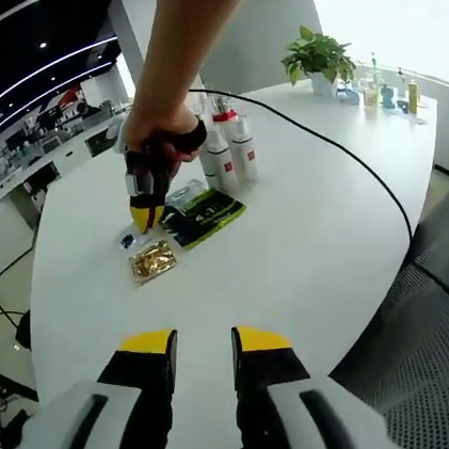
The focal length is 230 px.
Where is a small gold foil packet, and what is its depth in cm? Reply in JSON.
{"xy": [156, 259], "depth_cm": 31.4}
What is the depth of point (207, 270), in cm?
27.7
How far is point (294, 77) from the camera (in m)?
0.937
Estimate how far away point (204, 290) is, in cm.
25.5
